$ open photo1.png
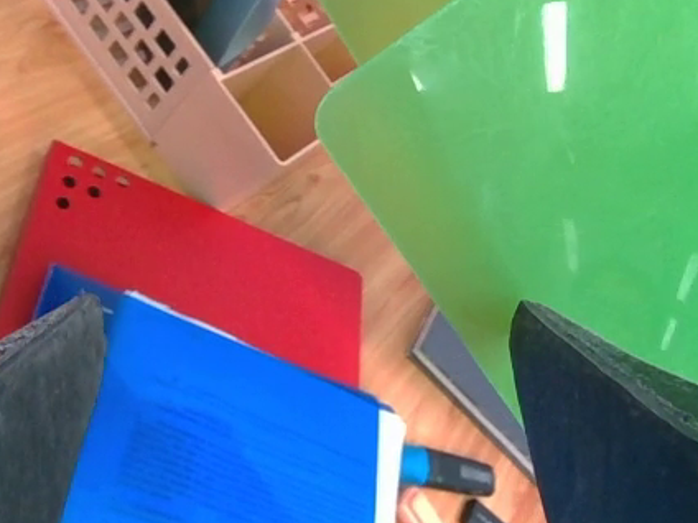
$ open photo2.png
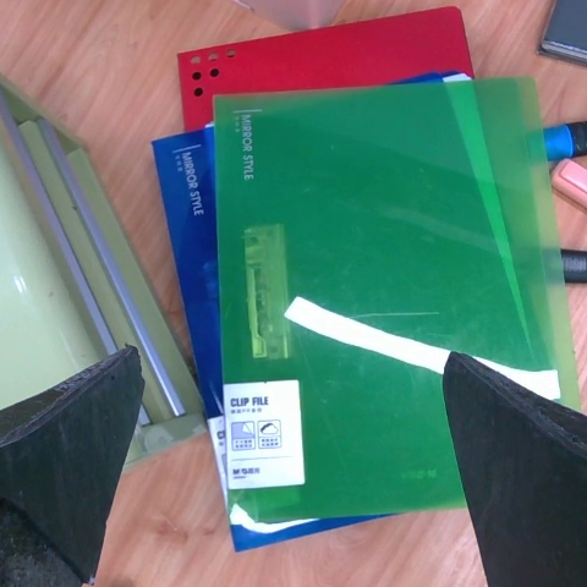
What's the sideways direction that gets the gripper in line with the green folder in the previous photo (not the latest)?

right

